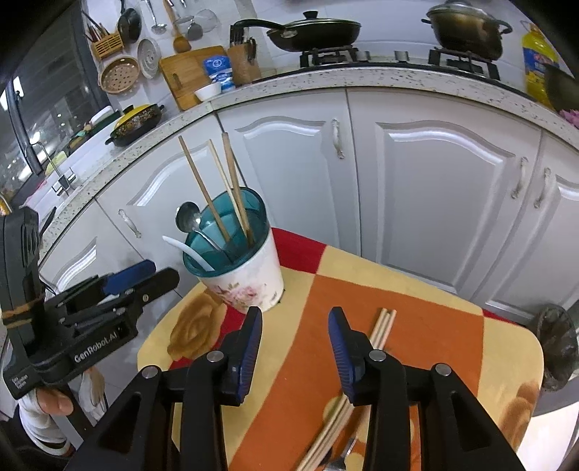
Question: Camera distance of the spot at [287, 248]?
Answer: The depth is 15.6 in.

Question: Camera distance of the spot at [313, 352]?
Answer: The depth is 10.3 in.

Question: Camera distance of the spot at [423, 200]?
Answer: The depth is 18.7 in.

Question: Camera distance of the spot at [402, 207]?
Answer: The depth is 20.9 in.

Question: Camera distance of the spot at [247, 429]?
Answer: The depth is 8.2 in.

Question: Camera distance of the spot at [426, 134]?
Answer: The depth is 13.8 in.

